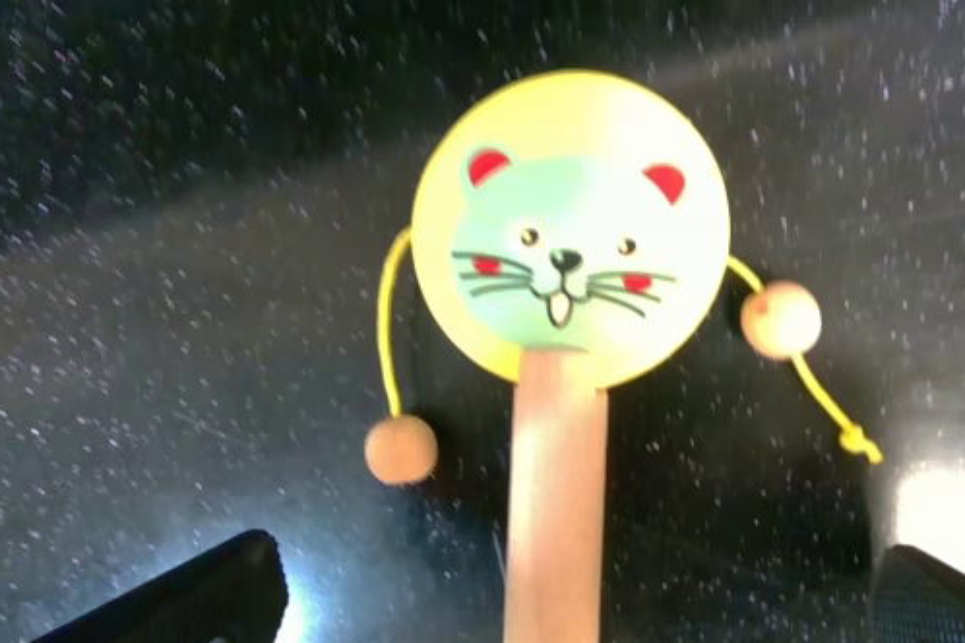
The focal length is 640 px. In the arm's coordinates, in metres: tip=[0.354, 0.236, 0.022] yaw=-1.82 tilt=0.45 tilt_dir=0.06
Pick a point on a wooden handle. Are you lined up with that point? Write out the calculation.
Wooden handle: at (551, 543)
Going straight down, the gripper lands at: (580, 549)
Offset right in the picture ≈ -0.004 m
Offset up in the picture ≈ 0.003 m
Picture right, in the arm's axes = (cos(yaw), sin(yaw)) = (cos(-1.82), sin(-1.82)) = (-0.247, -0.969)
Picture up, in the arm's axes = (-sin(yaw), cos(yaw)) = (0.969, -0.247)
Move = offset right * picture right + offset up * picture up = -0.004 * (-0.247, -0.969) + 0.003 * (0.969, -0.247) = (0.004, 0.003) m
Goal = tip + move = (0.354, 0.236) + (0.004, 0.003) = (0.358, 0.239) m
Length of the move = sqrt(0.004^2 + 0.003^2) = 0.005 m
Lined up (within 0.02 m)? 0.005 < 0.02, so yes
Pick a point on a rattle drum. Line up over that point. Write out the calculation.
Rattle drum: at (564, 262)
Going straight down, the gripper lands at: (580, 549)
Offset right in the picture ≈ -0.003 m
Offset up in the picture ≈ 0.045 m
Picture right, in the arm's axes = (cos(yaw), sin(yaw)) = (cos(-1.82), sin(-1.82)) = (-0.247, -0.969)
Picture up, in the arm's axes = (-sin(yaw), cos(yaw)) = (0.969, -0.247)
Move = offset right * picture right + offset up * picture up = -0.003 * (-0.247, -0.969) + 0.045 * (0.969, -0.247) = (0.044, -0.008) m
Goal = tip + move = (0.354, 0.236) + (0.044, -0.008) = (0.398, 0.228) m
Length of the move = sqrt(0.044^2 + (-0.008)^2) = 0.045 m
Already lined up (within 0.02 m)? 0.045 >= 0.02, so no
